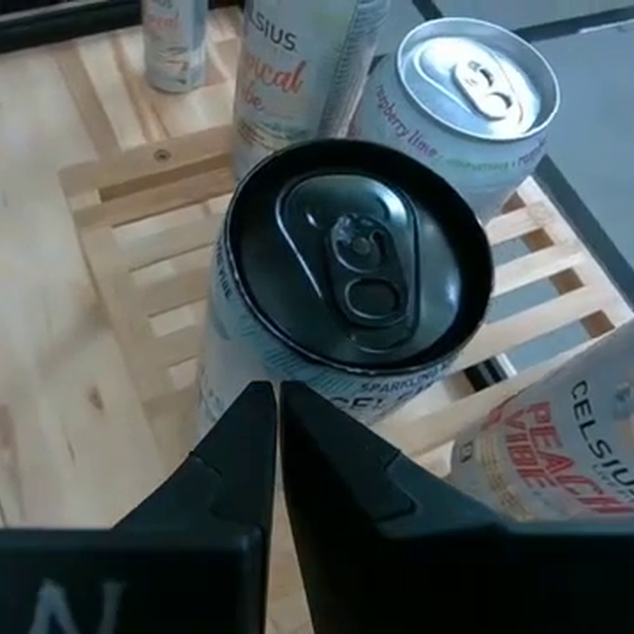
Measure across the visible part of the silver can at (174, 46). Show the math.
True size: about 5.4 cm
Endpoints: (145, 46), (205, 46)
Apparent size = 205 - 145 = 60 px
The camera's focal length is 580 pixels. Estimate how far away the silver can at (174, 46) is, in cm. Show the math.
Distance = focal length * true size / apparent size = 580 * 5.4 / 60 = 52.2 cm
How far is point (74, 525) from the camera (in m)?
0.38
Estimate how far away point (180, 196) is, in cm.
30.3
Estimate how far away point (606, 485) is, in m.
0.16
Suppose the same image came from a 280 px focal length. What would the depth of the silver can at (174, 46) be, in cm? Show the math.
Distance = focal length * true size / apparent size = 280 * 5.4 / 60 = 25.2 cm
